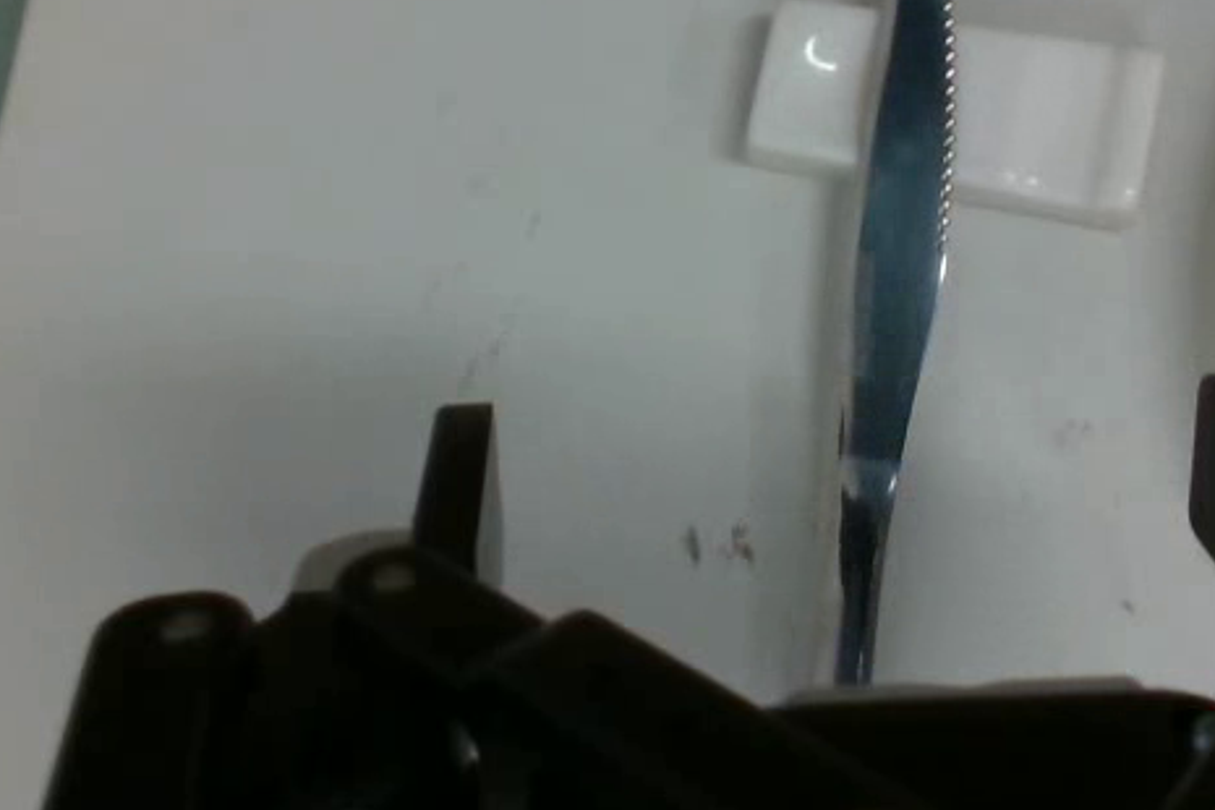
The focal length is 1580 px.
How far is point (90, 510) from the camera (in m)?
0.34
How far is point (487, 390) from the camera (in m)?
0.32
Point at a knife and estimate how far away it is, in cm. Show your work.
Location: (897, 278)
Endpoints: (855, 276), (939, 285)
Size in the image = √((939 − 855)² + (285 − 276)²) = 84 px
Real size ≈ 1.5 cm
Depth = focal length × real size ÷ size in the image = 1580 × 1.5 ÷ 84 = 28.2 cm
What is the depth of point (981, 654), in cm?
29.1
